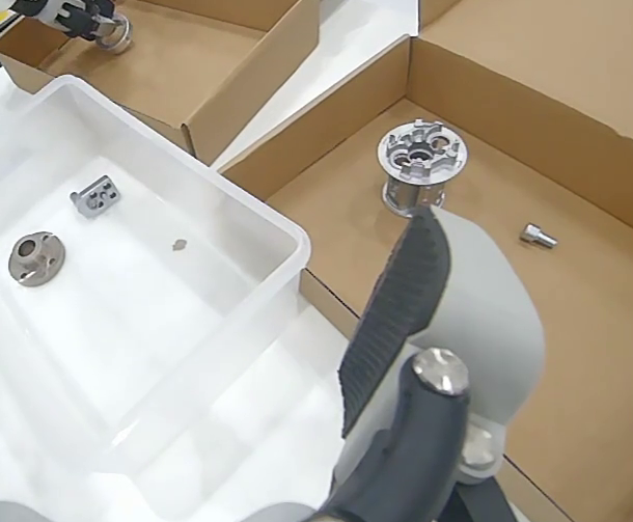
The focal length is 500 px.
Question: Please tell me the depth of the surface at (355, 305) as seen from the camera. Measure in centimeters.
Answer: 38.7 centimeters

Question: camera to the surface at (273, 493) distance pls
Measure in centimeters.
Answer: 33.6 centimeters

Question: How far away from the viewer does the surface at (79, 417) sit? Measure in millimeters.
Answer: 357 millimeters

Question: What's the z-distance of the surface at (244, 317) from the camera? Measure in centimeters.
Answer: 28.4 centimeters

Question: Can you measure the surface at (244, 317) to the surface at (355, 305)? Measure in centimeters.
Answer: 12.2 centimeters

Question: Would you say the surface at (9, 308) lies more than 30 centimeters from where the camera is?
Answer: yep

